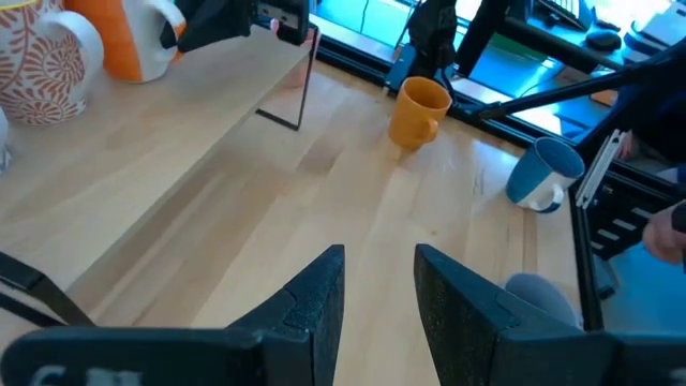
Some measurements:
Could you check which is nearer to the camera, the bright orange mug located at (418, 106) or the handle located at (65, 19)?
the handle
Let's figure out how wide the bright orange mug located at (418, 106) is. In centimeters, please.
8.1 centimeters
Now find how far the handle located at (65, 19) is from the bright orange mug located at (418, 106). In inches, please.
17.8 inches
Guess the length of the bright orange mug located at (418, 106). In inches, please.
5.0 inches
